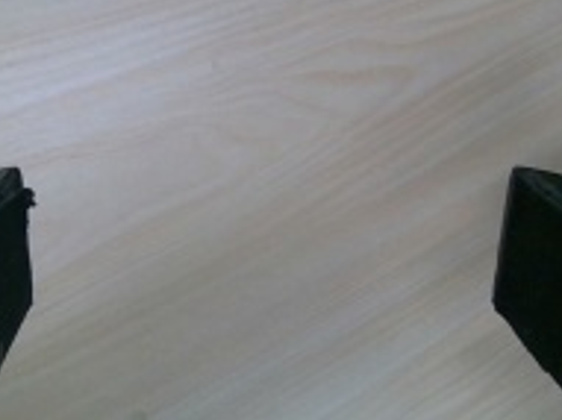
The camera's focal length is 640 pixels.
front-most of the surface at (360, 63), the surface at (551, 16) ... the surface at (360, 63)
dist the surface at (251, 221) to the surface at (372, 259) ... 6.8 cm
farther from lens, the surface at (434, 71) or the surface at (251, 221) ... the surface at (434, 71)
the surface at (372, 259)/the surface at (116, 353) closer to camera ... the surface at (116, 353)
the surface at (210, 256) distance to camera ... 28.9 cm
